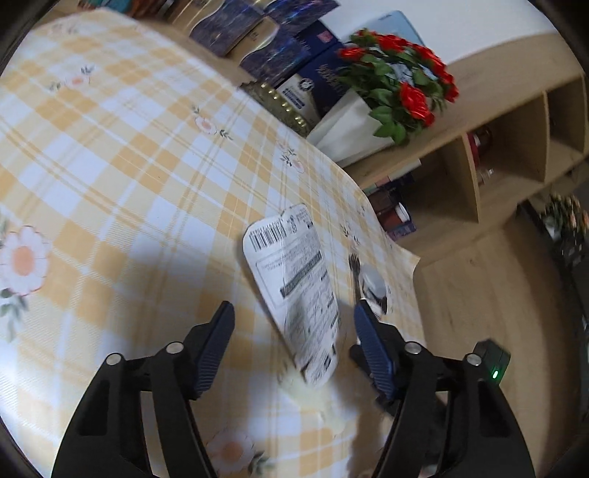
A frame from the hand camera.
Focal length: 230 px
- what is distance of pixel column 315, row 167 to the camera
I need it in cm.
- 43.0 cm
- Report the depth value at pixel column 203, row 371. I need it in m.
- 0.072 m
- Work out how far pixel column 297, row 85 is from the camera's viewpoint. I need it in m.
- 0.562 m
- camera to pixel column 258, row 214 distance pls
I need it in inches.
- 9.2 in
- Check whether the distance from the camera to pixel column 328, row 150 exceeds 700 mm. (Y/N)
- N
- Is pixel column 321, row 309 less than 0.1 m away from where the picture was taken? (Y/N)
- N
